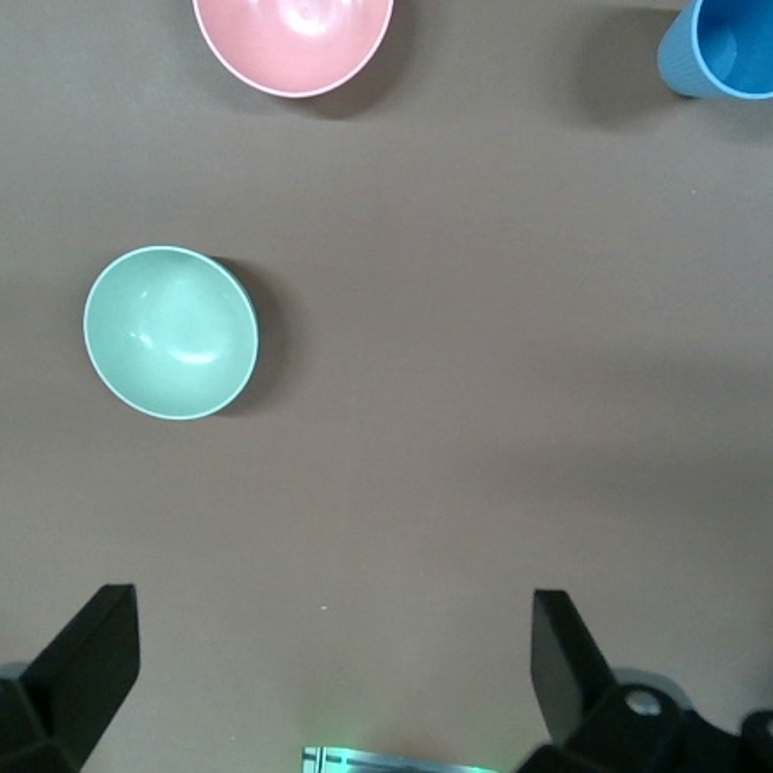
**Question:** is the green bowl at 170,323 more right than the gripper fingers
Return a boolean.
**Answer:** False

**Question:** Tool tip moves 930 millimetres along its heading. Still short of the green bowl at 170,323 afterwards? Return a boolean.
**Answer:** False

